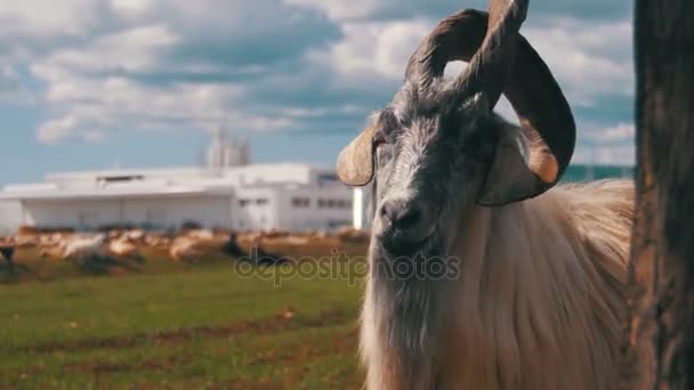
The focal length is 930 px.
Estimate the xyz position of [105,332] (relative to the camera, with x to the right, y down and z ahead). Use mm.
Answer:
(-5176, 2949, 19984)

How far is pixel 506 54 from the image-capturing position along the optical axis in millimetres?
5492

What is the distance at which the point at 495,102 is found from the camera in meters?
5.59

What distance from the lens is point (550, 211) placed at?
604 cm

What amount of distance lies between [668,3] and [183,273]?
42.2 m

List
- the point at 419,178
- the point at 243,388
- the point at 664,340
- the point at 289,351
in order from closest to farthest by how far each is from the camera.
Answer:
the point at 664,340
the point at 419,178
the point at 243,388
the point at 289,351

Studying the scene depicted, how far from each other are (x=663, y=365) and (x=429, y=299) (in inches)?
71.3

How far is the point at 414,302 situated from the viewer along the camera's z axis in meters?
5.24

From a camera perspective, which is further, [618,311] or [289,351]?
[289,351]

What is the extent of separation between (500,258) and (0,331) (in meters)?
17.0

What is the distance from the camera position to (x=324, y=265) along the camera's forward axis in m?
43.8

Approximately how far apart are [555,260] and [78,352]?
1313 cm

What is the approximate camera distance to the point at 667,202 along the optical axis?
3.54 m

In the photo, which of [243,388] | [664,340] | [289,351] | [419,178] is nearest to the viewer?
[664,340]

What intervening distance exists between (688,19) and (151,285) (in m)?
33.0

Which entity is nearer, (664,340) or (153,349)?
(664,340)

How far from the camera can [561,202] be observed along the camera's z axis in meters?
6.27

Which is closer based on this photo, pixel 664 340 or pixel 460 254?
pixel 664 340

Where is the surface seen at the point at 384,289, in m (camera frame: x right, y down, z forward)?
(0.21, 0.54, 5.31)

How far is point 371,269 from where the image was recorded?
17.7ft

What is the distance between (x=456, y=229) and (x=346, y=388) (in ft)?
24.9

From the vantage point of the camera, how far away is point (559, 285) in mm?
5672

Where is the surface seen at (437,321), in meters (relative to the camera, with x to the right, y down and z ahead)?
(0.51, 0.71, 5.21)
